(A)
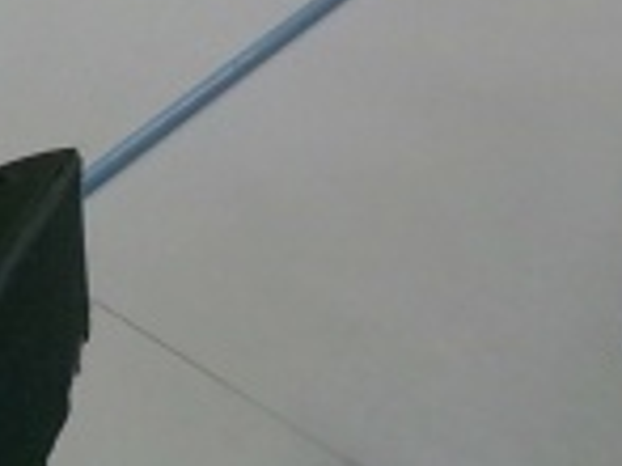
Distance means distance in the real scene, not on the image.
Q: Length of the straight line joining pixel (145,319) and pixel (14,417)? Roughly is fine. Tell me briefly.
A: Around 115 millimeters.
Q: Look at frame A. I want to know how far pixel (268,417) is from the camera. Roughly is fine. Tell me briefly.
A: Close to 176 millimeters.
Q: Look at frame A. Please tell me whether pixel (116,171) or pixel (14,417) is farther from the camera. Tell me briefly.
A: Probably pixel (116,171).
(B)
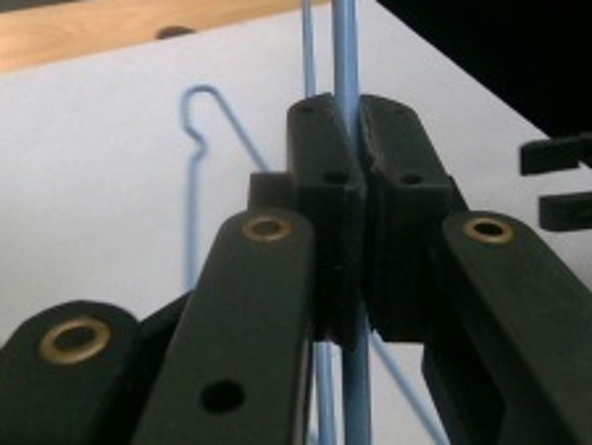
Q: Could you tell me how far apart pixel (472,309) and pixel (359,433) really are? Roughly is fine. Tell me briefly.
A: Somewhere around 39 millimeters.
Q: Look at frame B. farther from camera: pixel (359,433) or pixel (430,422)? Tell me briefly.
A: pixel (430,422)
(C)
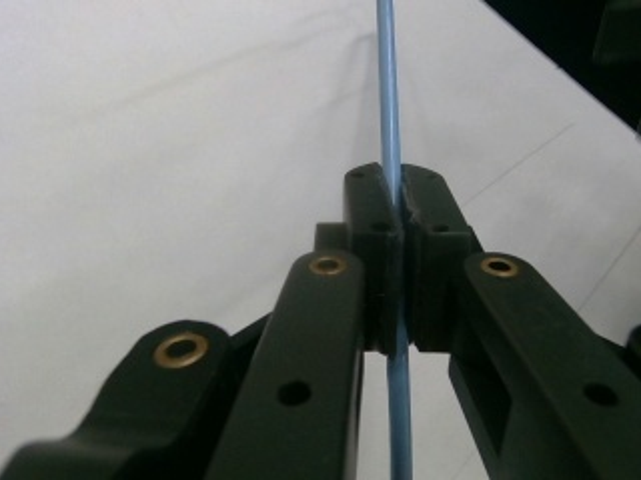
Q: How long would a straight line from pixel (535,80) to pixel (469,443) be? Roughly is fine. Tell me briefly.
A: Best guess: 316 millimeters.
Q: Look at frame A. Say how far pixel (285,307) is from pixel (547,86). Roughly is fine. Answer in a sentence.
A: They're about 80 millimeters apart.
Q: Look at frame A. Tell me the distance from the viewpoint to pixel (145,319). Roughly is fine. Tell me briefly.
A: Roughly 192 millimeters from the viewpoint.
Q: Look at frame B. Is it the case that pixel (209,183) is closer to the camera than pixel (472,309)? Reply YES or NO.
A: NO
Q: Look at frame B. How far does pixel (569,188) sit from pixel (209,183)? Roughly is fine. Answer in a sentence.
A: That's roughly 338 millimeters.
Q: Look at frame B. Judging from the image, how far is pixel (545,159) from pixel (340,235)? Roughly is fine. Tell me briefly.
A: Straight line: 344 millimeters.
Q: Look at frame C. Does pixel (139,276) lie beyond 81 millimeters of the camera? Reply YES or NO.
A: YES
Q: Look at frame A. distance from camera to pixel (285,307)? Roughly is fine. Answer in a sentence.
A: The depth is 189 millimeters.
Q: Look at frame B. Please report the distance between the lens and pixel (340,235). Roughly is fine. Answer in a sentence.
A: Pixel (340,235) sits about 89 millimeters away.
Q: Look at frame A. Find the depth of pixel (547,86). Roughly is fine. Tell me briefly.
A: Roughly 211 millimeters.
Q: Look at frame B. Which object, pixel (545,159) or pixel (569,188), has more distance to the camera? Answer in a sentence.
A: Pixel (569,188) is further away.
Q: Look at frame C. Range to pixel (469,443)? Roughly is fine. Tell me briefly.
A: Around 190 millimeters.
